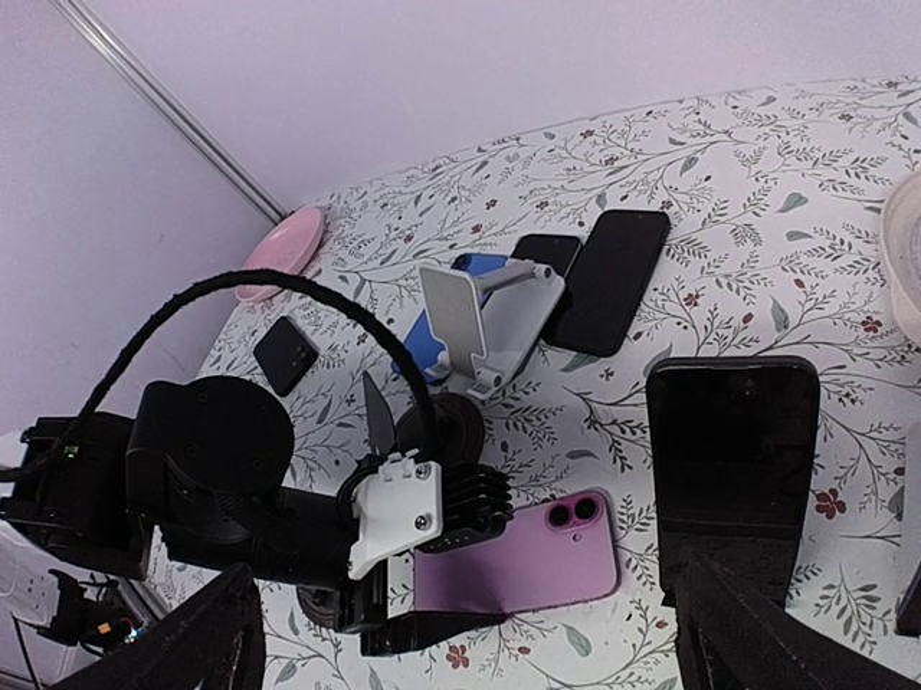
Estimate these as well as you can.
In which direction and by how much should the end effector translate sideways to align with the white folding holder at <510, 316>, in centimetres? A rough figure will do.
4 centimetres right
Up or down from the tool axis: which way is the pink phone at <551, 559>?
down
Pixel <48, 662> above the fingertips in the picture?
no
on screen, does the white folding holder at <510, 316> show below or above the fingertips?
above
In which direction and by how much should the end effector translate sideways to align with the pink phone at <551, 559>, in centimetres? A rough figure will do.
6 centimetres right
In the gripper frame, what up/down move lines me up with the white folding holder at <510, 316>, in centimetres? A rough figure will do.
7 centimetres down
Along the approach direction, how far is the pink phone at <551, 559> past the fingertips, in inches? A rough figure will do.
approximately 5 inches
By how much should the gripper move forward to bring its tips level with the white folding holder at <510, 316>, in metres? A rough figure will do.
approximately 0.32 metres
